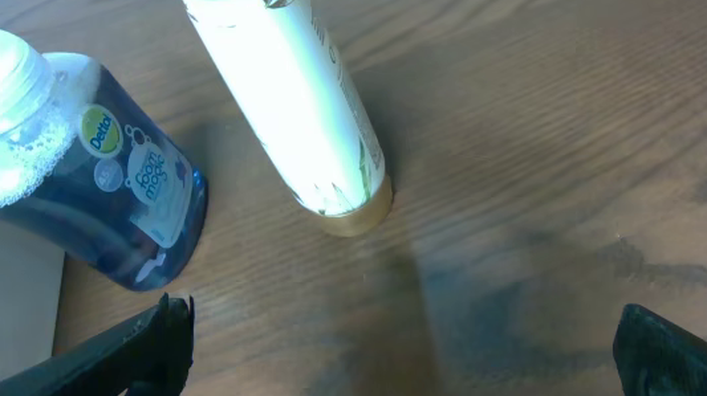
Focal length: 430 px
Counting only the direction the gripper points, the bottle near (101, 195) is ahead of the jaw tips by 0.092m.
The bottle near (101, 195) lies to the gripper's left.
